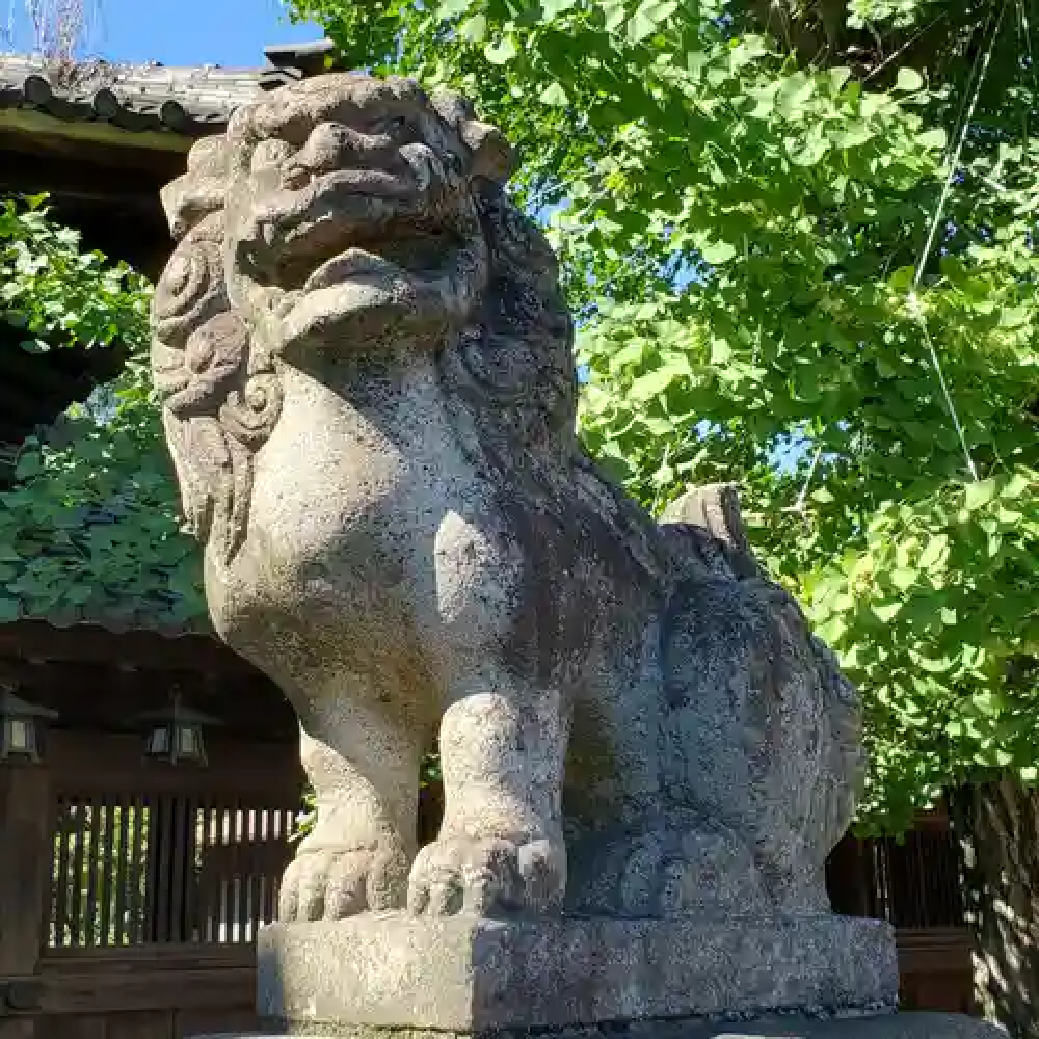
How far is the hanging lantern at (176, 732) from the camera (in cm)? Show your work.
Edge pixels: (144, 720), (219, 720)
Actual size: about 31.1 cm
Size in the image = 219 - 144 = 75 px
Focal length: about 1380 px
Distance from the camera = focal length * actual size / size in the image = 1380 * 31.1 / 75 = 572.2 cm
